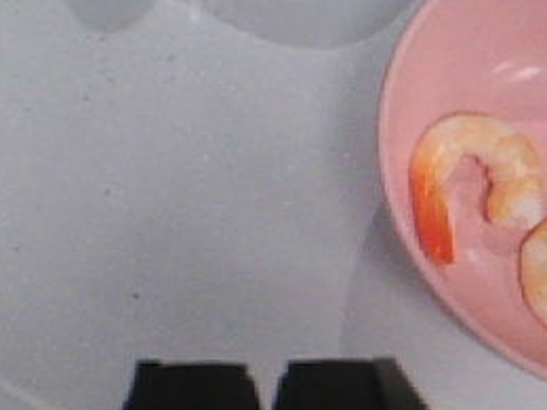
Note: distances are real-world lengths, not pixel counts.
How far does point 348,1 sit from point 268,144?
59 mm

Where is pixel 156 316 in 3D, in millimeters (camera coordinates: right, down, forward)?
(-35, 34, 313)

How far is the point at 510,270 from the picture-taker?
0.314 metres

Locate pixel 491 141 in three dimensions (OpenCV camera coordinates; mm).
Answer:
(67, -20, 318)

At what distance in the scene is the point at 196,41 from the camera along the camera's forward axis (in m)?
0.339

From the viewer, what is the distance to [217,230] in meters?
0.321

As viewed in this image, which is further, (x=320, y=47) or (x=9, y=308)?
(x=320, y=47)

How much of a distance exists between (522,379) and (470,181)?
6.2cm

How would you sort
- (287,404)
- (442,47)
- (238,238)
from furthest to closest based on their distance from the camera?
(238,238) > (442,47) > (287,404)

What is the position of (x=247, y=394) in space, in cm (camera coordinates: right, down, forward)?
(-0.3, 1.8, 10.1)

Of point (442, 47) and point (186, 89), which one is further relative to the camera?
point (186, 89)

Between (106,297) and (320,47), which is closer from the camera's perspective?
(106,297)

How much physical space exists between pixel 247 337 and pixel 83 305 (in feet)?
0.166

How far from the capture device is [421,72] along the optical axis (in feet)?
0.966

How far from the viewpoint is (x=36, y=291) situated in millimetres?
312

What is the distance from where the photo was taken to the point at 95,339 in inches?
12.18

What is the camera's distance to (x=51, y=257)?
12.42 inches

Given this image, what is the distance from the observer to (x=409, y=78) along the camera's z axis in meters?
0.287

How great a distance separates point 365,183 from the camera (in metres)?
0.329

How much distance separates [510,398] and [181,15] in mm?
160

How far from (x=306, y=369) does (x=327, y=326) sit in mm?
208

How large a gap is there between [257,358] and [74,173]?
0.081 meters

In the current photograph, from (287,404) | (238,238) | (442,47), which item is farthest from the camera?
(238,238)
